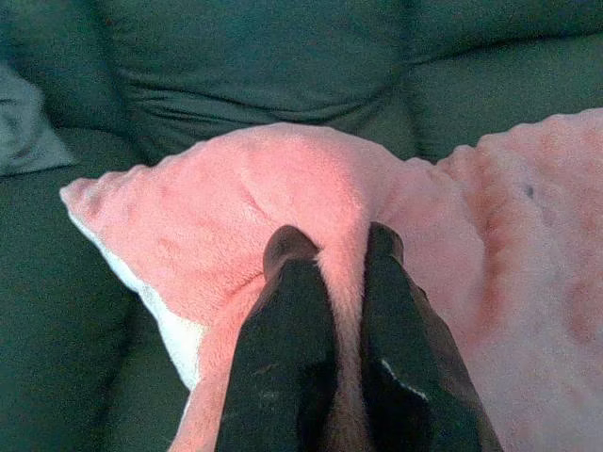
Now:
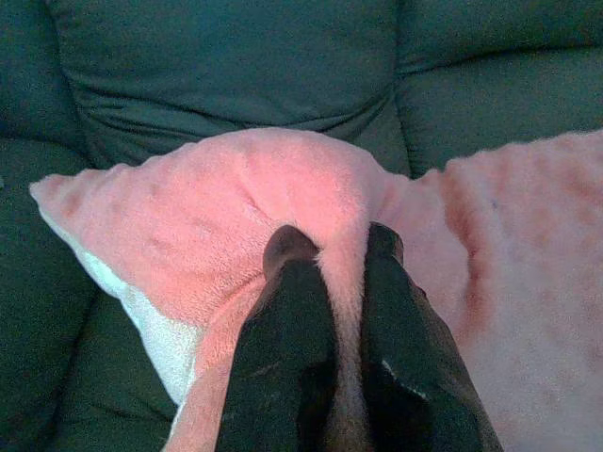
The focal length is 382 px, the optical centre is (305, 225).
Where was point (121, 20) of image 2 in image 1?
[164, 24]
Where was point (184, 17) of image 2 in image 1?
[216, 20]
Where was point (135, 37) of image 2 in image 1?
[175, 38]
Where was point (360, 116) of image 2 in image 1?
[371, 103]
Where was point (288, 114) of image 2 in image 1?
[306, 101]
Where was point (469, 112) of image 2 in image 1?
[474, 98]
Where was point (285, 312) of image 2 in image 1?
on the gripper
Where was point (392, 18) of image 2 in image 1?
[399, 14]
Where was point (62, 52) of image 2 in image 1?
[115, 53]
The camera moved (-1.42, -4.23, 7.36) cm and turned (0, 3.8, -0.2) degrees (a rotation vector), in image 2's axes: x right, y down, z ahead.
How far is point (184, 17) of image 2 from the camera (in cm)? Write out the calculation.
In image 1: (216, 20)
Lens distortion: small
Corrected for the turn = (216, 20) rotated by (0, -3.8, 0.2) degrees = (190, 16)
Disparity in x = 190 - 184 = 6 px, too small to triangulate
Depth ≈ 46.4 cm
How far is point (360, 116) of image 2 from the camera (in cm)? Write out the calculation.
In image 1: (371, 103)
Lens distortion: small
Corrected for the turn = (371, 103) rotated by (0, -3.8, 0.2) degrees = (346, 104)
Disparity in x = 346 - 360 = -14 px
Pixels from centre = 346 - 305 = 41 px
Depth = (focal length × move right - pixels from centre × move ahead) / disparity = (382 × (-1.42) - 41 × 7.36) / (-14) = (-542.44 - 301.76) / (-14) = -844.2 / (-14) = 60.3 cm
